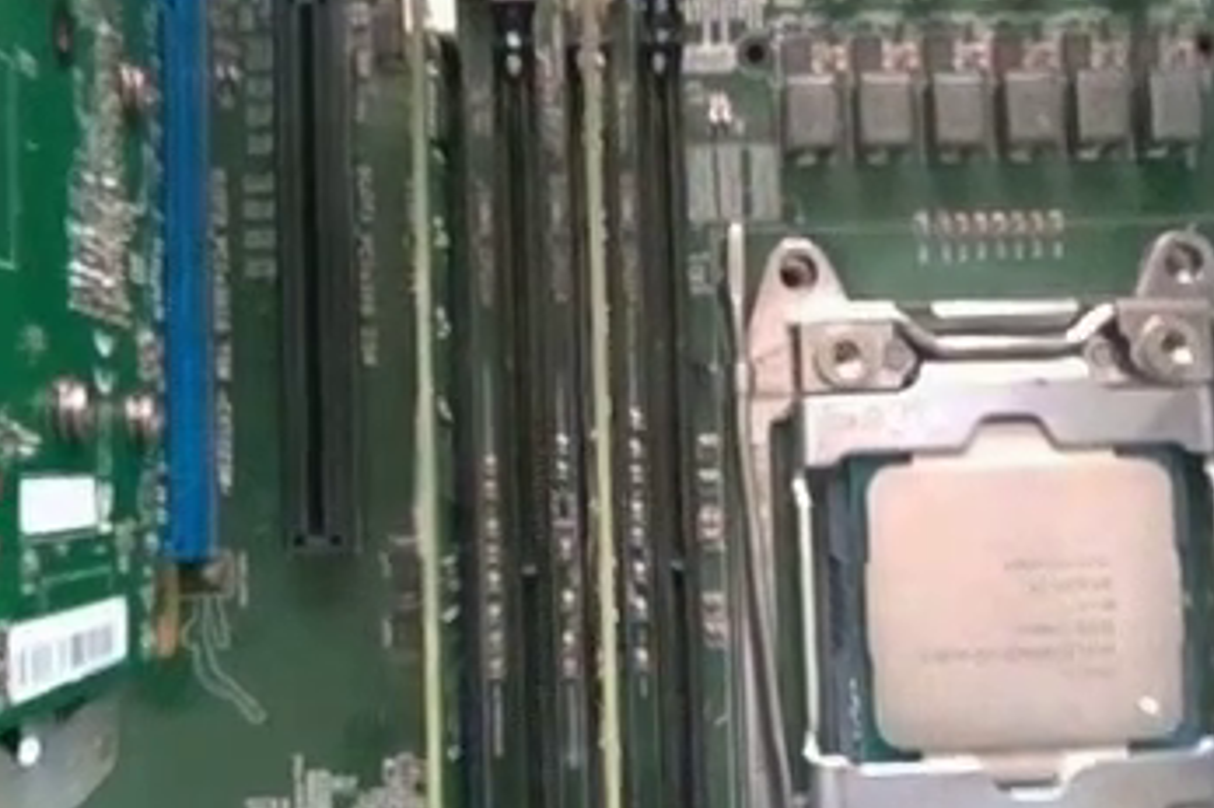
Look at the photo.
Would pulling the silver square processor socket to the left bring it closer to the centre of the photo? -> yes
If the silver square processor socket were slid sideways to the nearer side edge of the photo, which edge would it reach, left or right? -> right
